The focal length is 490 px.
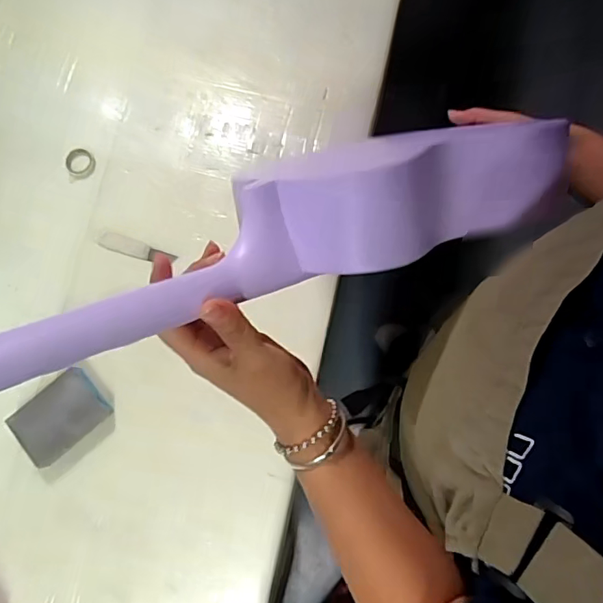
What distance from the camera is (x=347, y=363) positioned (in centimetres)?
72.1

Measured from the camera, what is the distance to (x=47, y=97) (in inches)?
25.40

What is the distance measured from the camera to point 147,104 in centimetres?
65.5

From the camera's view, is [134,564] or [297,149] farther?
[297,149]

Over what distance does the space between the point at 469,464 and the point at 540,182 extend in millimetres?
224

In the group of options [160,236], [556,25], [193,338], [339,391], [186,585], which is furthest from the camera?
[556,25]

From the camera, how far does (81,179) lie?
64.0cm

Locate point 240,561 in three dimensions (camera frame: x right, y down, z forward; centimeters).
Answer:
(-6.9, 29.2, 55.2)

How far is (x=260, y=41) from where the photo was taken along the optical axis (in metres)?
0.644

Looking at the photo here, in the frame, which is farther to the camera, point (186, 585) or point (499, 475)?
point (186, 585)

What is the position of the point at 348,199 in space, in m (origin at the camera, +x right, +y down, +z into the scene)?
(0.028, -0.062, 0.296)

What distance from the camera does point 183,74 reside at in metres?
0.656

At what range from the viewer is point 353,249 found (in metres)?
0.308

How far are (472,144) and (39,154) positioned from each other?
0.558 m

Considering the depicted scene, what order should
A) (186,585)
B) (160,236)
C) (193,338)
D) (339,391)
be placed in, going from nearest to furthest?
(193,338)
(186,585)
(160,236)
(339,391)

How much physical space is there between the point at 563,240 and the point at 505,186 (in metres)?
0.075

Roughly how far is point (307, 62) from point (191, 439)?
52.2 centimetres

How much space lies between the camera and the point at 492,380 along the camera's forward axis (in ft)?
0.846

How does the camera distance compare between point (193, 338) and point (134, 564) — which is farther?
point (134, 564)

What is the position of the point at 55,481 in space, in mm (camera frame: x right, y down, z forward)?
(-284, 209, 569)

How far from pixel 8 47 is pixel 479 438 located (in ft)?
2.574

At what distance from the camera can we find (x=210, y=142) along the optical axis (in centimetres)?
63.9

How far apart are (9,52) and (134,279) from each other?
0.378 m
